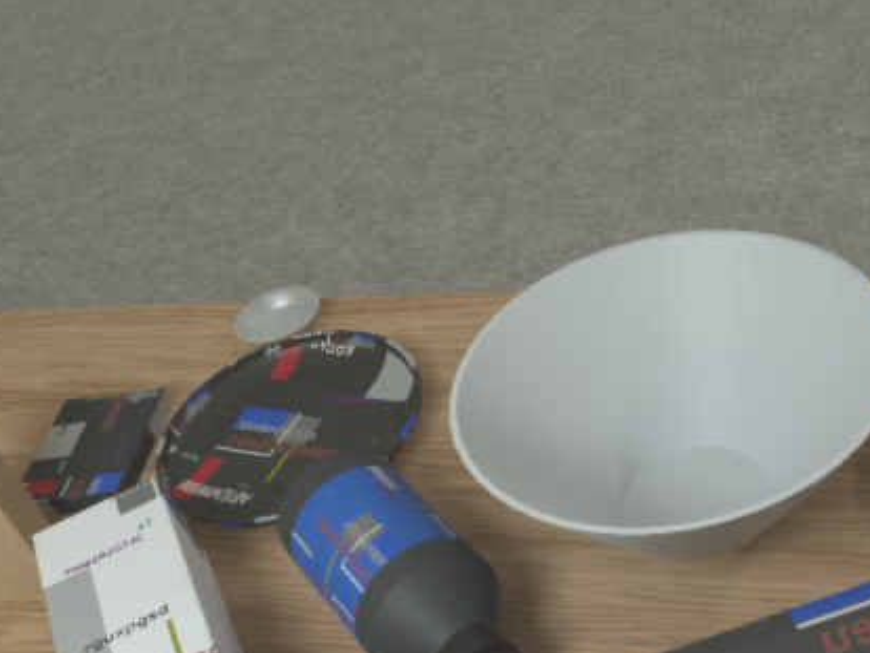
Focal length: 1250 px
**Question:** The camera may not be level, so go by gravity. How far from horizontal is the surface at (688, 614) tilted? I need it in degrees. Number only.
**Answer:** 0

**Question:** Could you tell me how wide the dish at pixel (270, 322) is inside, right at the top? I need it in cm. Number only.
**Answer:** 4.7

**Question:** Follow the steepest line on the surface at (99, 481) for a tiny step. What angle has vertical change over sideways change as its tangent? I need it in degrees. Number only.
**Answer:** 1

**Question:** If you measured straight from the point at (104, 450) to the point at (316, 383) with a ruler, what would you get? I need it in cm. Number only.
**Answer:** 11.4

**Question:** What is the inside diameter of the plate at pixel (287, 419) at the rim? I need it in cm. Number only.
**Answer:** 13.4

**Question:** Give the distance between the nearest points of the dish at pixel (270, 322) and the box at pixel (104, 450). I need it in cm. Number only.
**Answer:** 4.8

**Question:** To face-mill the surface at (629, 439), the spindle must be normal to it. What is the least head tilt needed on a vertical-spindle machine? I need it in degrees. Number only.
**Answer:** 54

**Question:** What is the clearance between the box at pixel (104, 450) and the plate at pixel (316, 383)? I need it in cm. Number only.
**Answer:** 1.5

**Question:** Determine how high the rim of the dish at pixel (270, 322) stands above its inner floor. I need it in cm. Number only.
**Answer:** 0.9

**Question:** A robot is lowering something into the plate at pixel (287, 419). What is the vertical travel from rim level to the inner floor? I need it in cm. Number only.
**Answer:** 1.1

